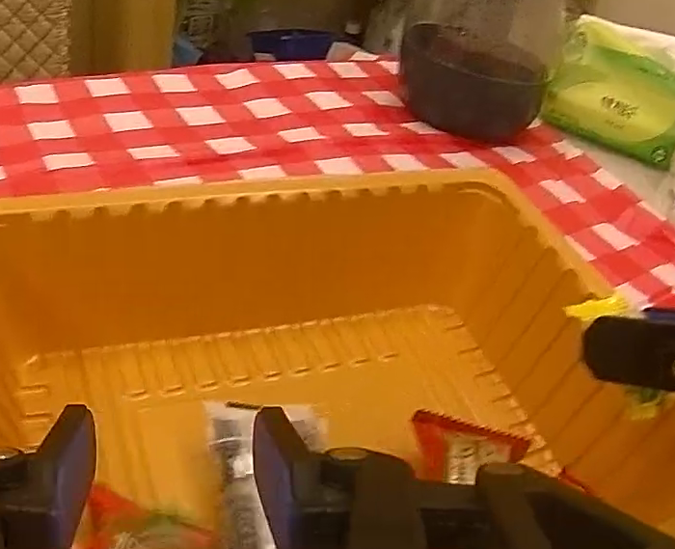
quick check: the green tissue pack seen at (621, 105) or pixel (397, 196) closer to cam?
Pixel (397, 196).
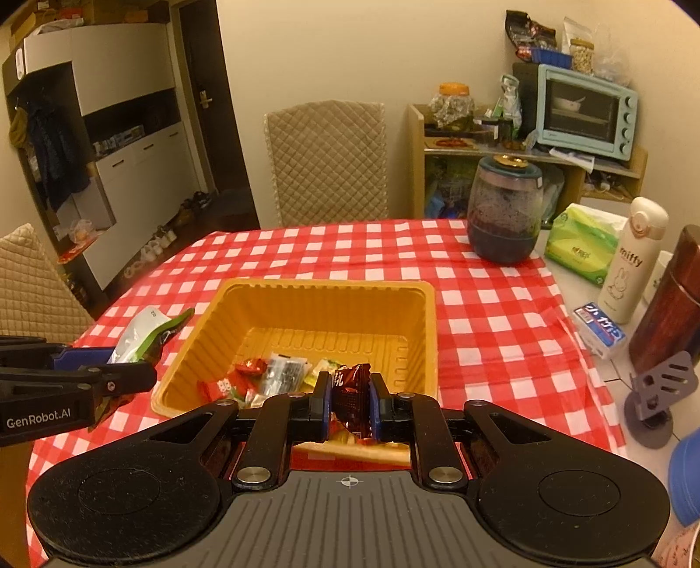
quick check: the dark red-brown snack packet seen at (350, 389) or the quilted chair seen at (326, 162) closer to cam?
The dark red-brown snack packet.
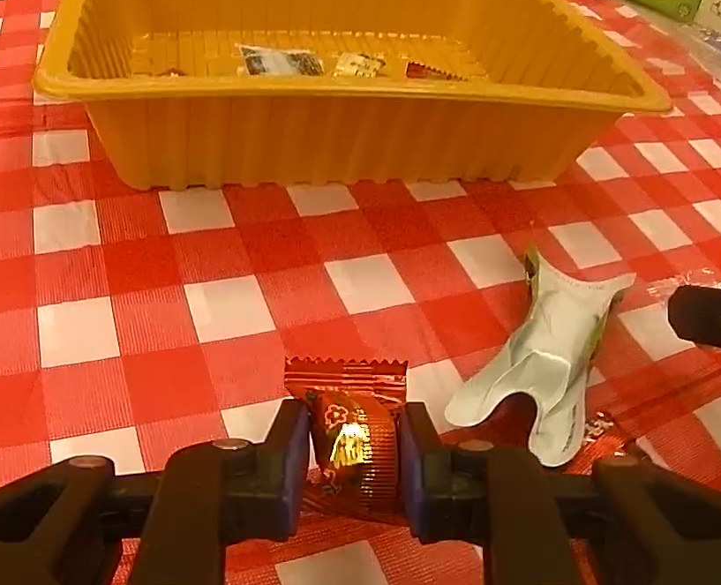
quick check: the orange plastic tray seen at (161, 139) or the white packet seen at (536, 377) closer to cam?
The white packet.
